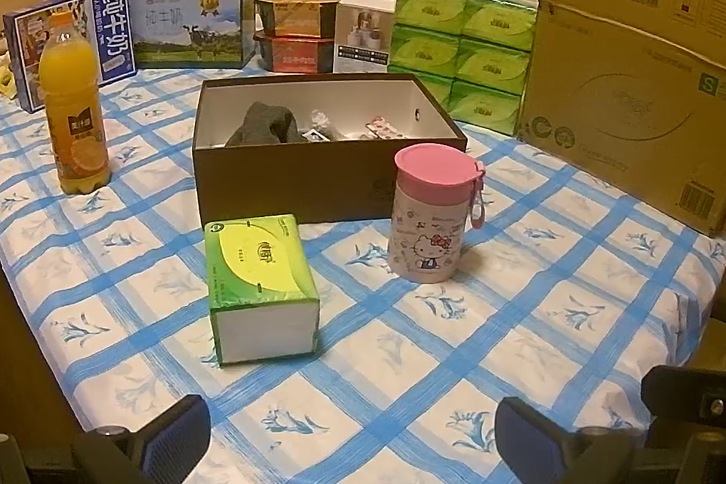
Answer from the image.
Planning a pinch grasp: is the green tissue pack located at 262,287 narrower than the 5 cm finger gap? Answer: No.
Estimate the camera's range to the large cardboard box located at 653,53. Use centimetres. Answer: 65.9 cm.
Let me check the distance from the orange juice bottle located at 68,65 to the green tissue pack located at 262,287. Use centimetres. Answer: 45.6 cm.
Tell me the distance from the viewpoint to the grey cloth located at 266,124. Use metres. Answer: 0.676 m.
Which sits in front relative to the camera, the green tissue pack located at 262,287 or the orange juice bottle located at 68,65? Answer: The green tissue pack.
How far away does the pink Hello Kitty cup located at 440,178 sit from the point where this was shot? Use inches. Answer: 21.2 in.
